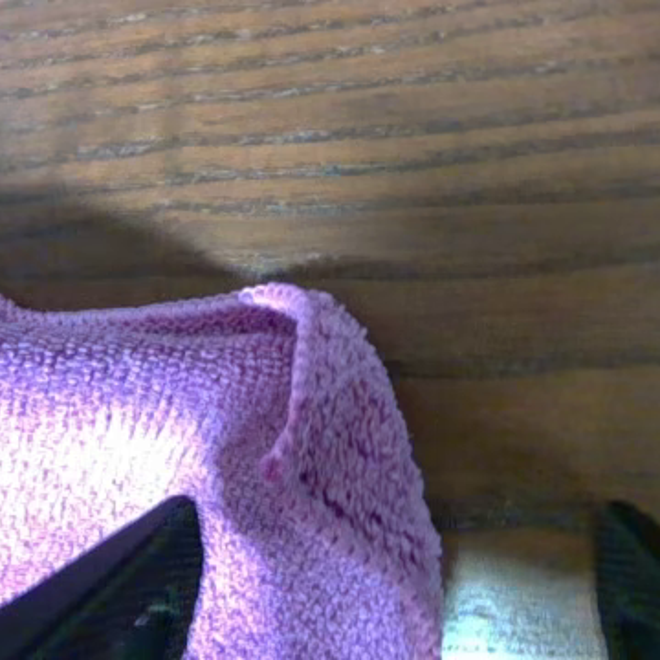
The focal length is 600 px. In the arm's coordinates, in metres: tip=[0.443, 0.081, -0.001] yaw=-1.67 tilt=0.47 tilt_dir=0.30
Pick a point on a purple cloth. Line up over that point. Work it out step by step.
Purple cloth: pixel (19, 422)
Where the gripper would land: (393, 545)
Offset right in the image ≈ -0.060 m
Offset up in the image ≈ 0.019 m
Image right, in the arm's axes = (cos(yaw), sin(yaw)) = (cos(-1.67), sin(-1.67)) = (-0.099, -0.995)
Image up, in the arm's axes = (-sin(yaw), cos(yaw)) = (0.995, -0.099)
Move = offset right × image right + offset up × image up = -0.060 × (-0.099, -0.995) + 0.019 × (0.995, -0.099) = (0.025, 0.058) m
Target = tip + move = (0.443, 0.081) + (0.025, 0.058) = (0.468, 0.139) m
Length of the move = √(0.025² + 0.058²) = 0.063 m
Lined up already (within 0.02 m)? 0.063 ≥ 0.02, so no
